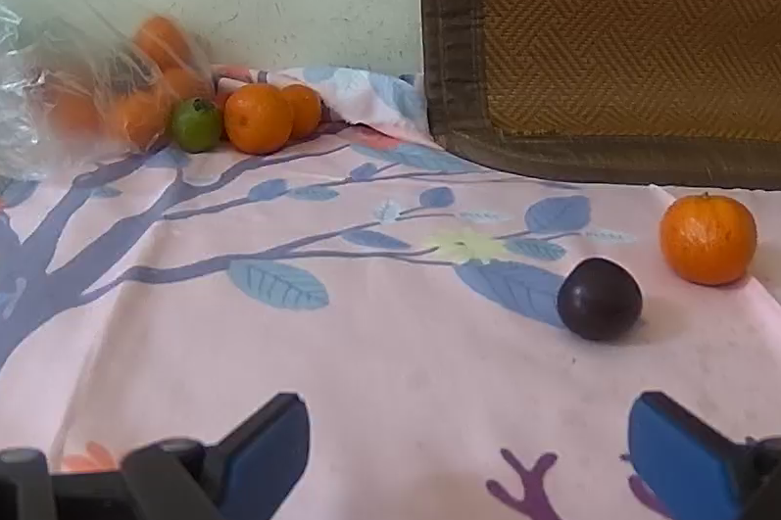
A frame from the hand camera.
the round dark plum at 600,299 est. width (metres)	0.029
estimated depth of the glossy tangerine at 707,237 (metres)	0.270
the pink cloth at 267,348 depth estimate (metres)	0.222
